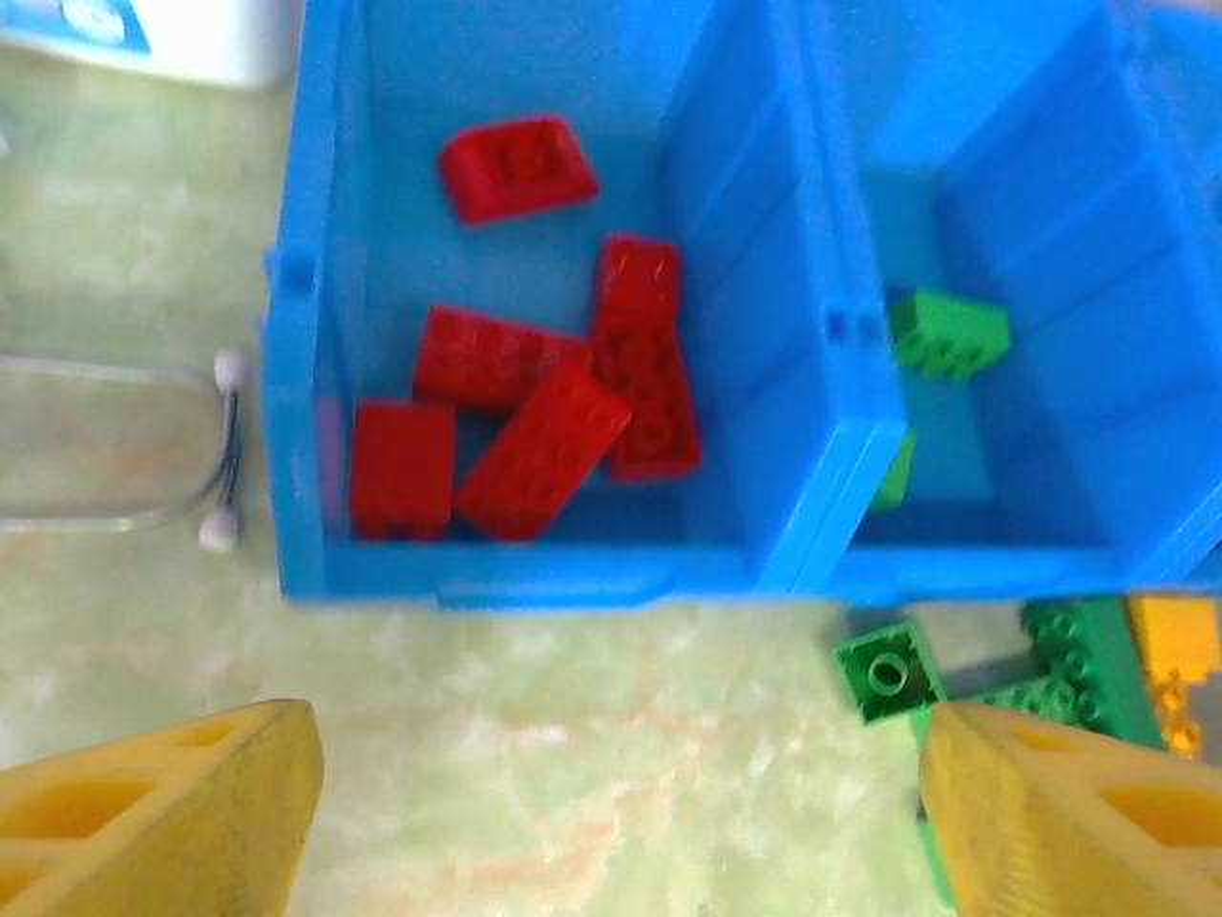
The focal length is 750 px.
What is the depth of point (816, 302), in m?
0.214
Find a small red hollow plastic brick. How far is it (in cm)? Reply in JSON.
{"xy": [545, 453], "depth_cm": 25.5}
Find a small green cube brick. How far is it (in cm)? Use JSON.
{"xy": [944, 335], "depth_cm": 32.6}
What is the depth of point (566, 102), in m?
0.327
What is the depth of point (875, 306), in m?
0.216
